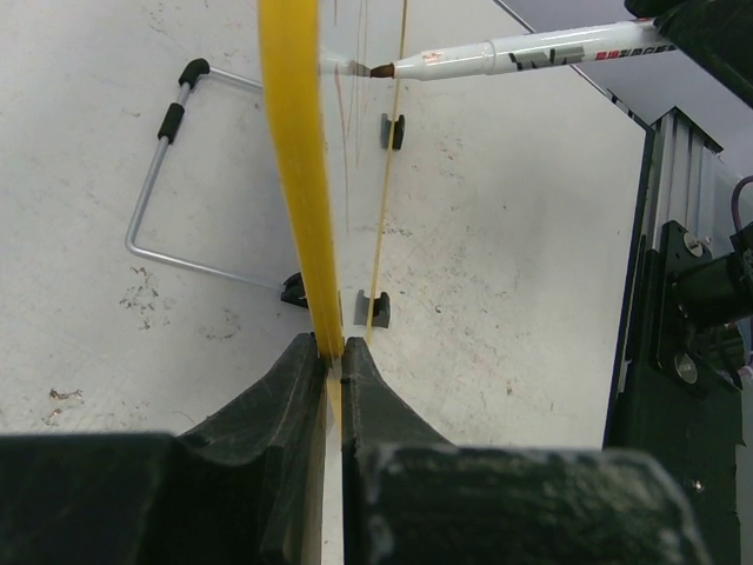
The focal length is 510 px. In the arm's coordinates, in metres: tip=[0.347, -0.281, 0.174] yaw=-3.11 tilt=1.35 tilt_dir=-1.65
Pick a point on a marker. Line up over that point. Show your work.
Marker: at (621, 40)
Spot straight below the gripper: (214, 431)
Gap right in the picture ≈ 0.058 m
Gap up in the picture ≈ 0.080 m
Picture right, in the arm's axes = (cos(yaw), sin(yaw)) = (cos(-3.11), sin(-3.11)) = (-1.000, -0.032)
Picture up, in the arm's axes = (-sin(yaw), cos(yaw)) = (0.032, -1.000)
Move = gap right × picture right + gap up × picture up = 0.058 × (-1.000, -0.032) + 0.080 × (0.032, -1.000) = (-0.055, -0.082) m
Goal = tip + move = (0.347, -0.281) + (-0.055, -0.082) = (0.292, -0.363) m
Distance to move = √((-0.055)² + (-0.082)²) = 0.099 m
Lined up already (within 0.02 m)? 0.099 ≥ 0.02, so no
